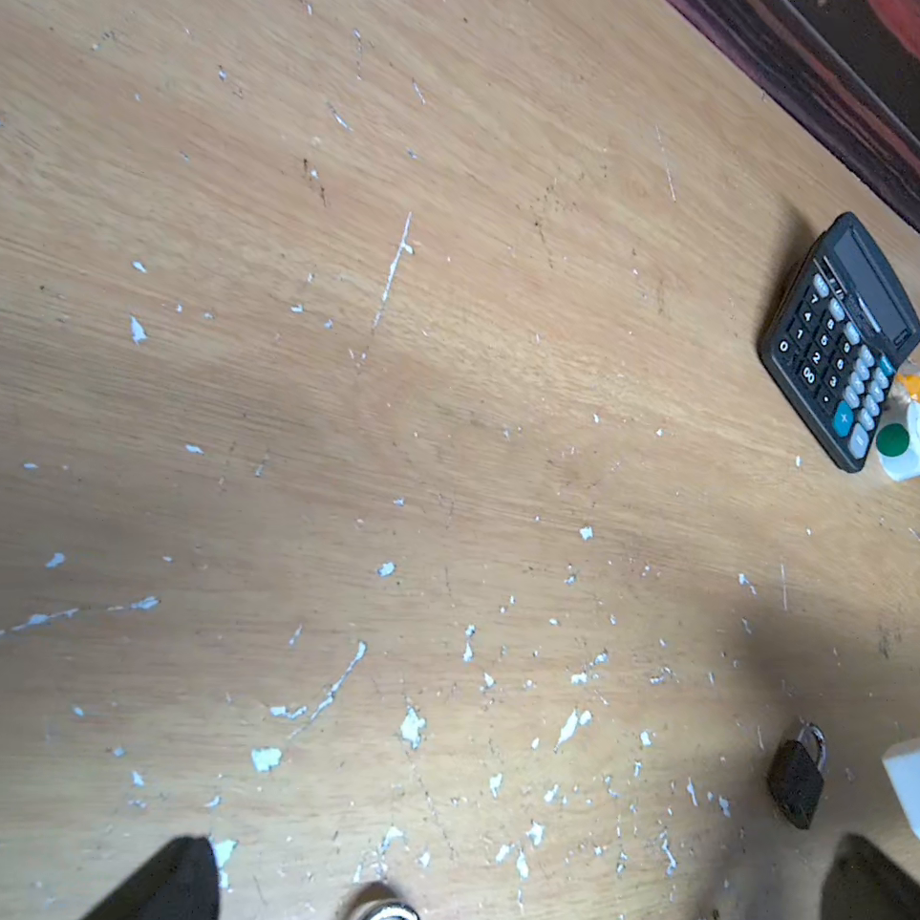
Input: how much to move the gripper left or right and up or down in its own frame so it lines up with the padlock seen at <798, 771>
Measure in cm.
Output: Right by 15.3 cm and down by 17.9 cm
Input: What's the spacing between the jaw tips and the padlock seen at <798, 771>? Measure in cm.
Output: Approx. 29.8 cm
